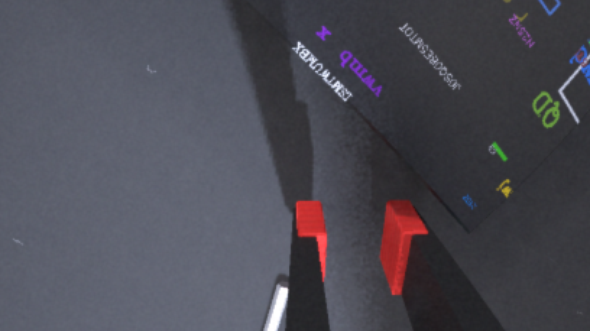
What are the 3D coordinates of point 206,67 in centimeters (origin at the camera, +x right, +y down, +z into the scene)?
(-2.5, -2.7, 11.3)

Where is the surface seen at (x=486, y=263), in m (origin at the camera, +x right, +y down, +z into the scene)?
(0.069, 0.036, 0.139)

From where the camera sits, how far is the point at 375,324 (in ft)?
0.48

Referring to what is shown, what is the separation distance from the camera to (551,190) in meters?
0.13

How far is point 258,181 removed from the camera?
4.93 inches

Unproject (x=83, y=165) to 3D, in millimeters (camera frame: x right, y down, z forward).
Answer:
(-67, 1, 122)

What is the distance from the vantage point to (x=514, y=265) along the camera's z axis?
0.14 m

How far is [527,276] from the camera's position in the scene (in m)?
0.14

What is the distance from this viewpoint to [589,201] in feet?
0.43

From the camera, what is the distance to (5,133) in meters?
0.12

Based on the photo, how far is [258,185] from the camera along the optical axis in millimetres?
126

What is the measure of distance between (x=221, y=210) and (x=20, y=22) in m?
0.09

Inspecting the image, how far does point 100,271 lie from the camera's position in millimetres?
135
